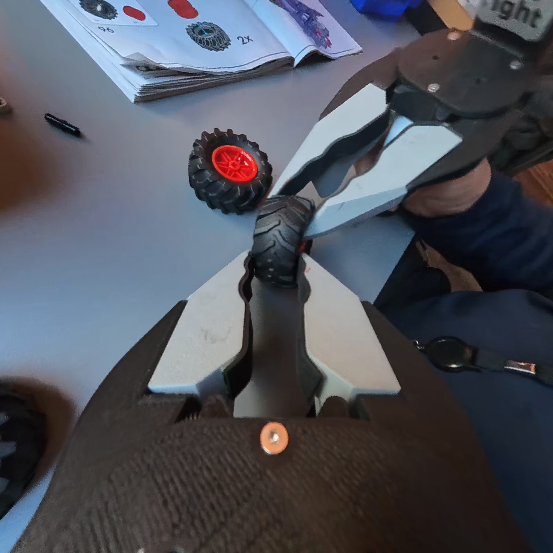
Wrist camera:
What depth would a depth sensor at the camera report for the open instruction booklet at x=209, y=51? (in inches) No need to be exact. I'd say 8 inches.
Give me the depth of the grey table at x=119, y=239. (in inches) No need to be exact. Close to 5 inches.
What depth would a depth sensor at the camera report for the black tyre at x=276, y=236? (in inches) No need to be exact. Approximately 5 inches.
What's the depth of the black pin at x=62, y=124 in this frame? (in inches) No need to be exact. Somewhere near 5 inches.
dist the black tyre at x=276, y=236 to the open instruction booklet at x=209, y=51? (in inches) No need to be exact. Around 8 inches, point to point.
How far would I have to move to get from the grey table at x=119, y=239 to the black pin at x=62, y=124 in a straight line? (in inches) No need to be exact. Close to 3 inches.
Depth ordering question: the point at x=550, y=249 in front of the point at x=358, y=184 relative to the camera? True or false? false
Is the point at x=98, y=382 or is the point at x=503, y=389 the farther one from the camera? The point at x=503, y=389, it's more distant.
